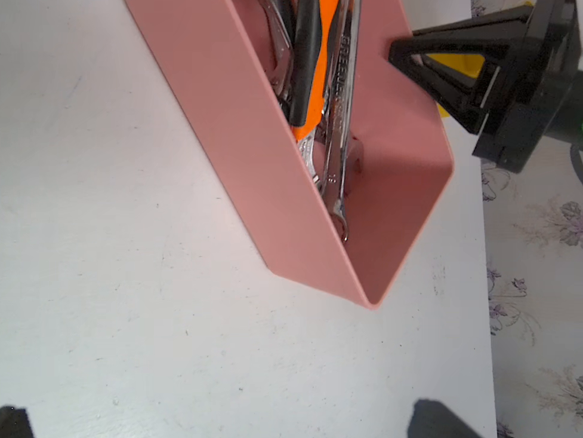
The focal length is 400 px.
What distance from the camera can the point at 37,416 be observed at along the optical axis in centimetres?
18.2

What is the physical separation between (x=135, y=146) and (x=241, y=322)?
0.448ft

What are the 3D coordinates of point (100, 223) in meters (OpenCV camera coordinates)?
(-0.106, 0.003, 0.208)

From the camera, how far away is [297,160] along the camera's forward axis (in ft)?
0.68

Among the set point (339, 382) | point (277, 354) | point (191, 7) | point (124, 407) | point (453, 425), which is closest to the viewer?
point (453, 425)

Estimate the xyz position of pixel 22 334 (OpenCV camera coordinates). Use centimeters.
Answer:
(-12.9, 5.2, 17.7)

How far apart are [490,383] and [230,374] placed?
503mm

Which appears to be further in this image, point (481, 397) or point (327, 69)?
point (481, 397)

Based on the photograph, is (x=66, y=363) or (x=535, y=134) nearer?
(x=66, y=363)

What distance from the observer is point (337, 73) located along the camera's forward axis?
0.26 metres

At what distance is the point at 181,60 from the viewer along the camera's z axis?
21.6cm

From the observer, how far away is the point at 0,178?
17.0cm

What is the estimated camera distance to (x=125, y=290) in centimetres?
21.9

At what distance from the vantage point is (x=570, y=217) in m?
0.68

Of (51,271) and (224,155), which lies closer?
(51,271)

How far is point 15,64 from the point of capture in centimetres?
17.5

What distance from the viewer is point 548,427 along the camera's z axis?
0.69 meters

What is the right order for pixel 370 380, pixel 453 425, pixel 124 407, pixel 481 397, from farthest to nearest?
pixel 481 397 > pixel 370 380 > pixel 124 407 > pixel 453 425

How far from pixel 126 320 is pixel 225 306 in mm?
73

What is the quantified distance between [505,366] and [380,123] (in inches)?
21.75

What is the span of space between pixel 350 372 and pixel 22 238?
299 mm

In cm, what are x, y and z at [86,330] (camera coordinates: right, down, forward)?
(-11.0, 5.6, 20.2)

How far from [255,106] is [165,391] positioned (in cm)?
16.5
